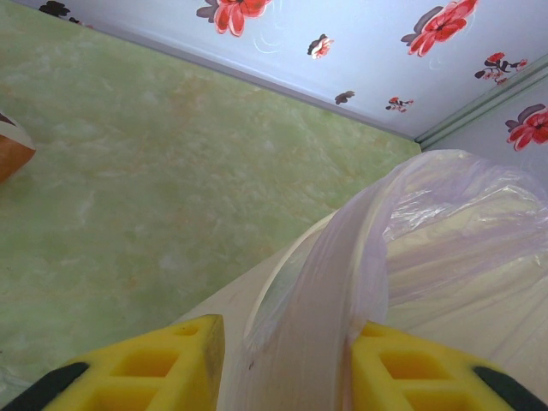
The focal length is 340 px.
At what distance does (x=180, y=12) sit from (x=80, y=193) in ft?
0.926

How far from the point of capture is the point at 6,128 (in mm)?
269

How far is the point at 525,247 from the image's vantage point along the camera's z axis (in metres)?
0.204

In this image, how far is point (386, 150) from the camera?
72.7 cm

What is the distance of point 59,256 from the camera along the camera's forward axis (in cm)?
31.0

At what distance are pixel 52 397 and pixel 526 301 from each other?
262 millimetres

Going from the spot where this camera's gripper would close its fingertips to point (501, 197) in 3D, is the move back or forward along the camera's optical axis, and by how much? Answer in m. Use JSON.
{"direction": "forward", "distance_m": 0.086}

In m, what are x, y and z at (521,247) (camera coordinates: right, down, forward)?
(0.152, 0.026, 0.204)

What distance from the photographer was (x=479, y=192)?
173 millimetres

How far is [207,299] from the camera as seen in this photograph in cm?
37.1

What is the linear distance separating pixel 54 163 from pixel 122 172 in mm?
66

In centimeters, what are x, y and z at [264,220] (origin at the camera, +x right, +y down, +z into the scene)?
(-1.4, 2.1, 46.2)

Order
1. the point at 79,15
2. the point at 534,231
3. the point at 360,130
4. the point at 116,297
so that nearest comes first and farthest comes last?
the point at 534,231, the point at 116,297, the point at 79,15, the point at 360,130

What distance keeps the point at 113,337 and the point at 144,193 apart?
154mm

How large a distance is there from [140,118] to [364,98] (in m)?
0.456

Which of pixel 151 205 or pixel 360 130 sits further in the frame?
pixel 360 130

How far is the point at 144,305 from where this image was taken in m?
0.334

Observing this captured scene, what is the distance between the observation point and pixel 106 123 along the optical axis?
0.390 metres

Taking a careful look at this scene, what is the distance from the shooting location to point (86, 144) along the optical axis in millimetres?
367

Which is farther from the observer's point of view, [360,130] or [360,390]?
[360,130]

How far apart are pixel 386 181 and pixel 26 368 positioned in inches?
12.31

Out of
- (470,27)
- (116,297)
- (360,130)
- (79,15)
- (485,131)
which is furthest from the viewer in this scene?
(485,131)

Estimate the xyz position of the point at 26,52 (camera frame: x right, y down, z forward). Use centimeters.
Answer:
(-27.5, -16.9, 37.0)

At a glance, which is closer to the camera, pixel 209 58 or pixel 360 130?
pixel 209 58

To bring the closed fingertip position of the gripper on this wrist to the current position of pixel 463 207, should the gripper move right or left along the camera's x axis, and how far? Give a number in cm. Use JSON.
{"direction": "right", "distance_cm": 9.7}

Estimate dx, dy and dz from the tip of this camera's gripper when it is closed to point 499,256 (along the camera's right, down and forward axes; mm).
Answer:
(137, 2, 108)

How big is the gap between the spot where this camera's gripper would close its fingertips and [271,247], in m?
0.357
